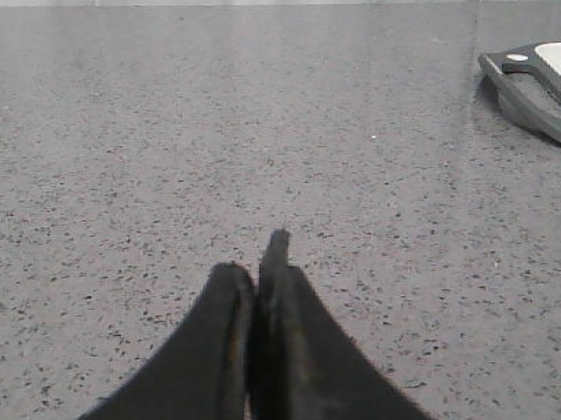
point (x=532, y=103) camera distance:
418 millimeters
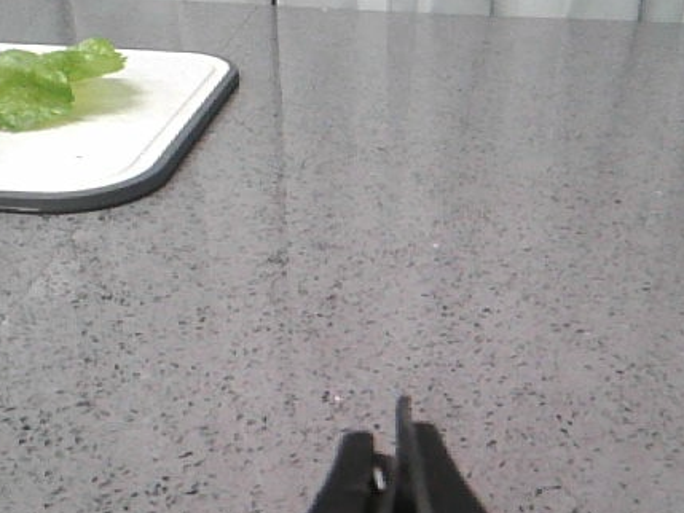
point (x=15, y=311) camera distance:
278 millimeters
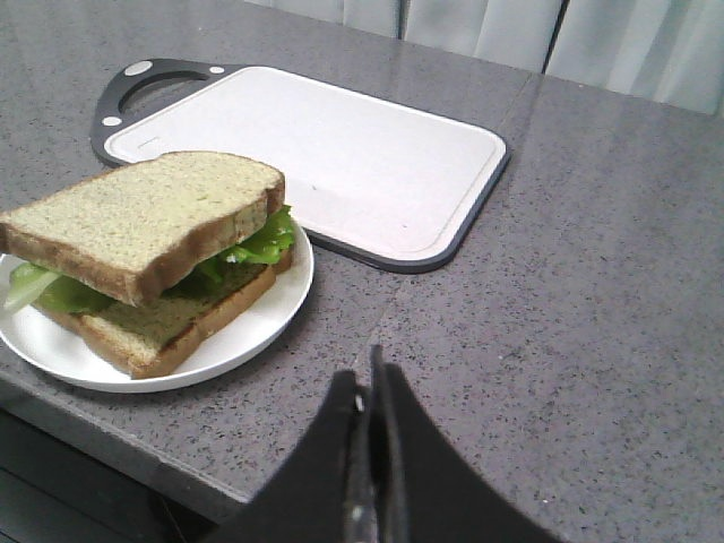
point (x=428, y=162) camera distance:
493 millimeters
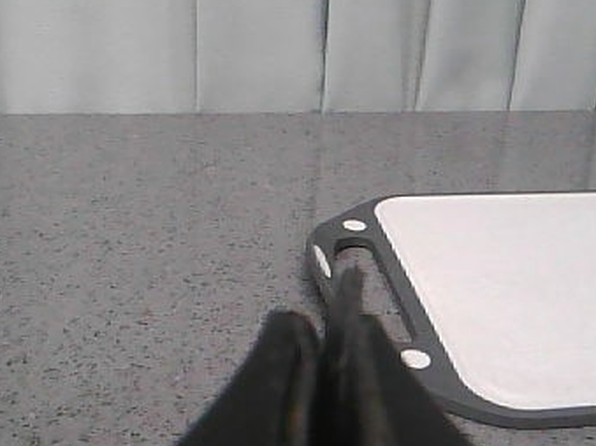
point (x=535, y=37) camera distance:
802 millimeters
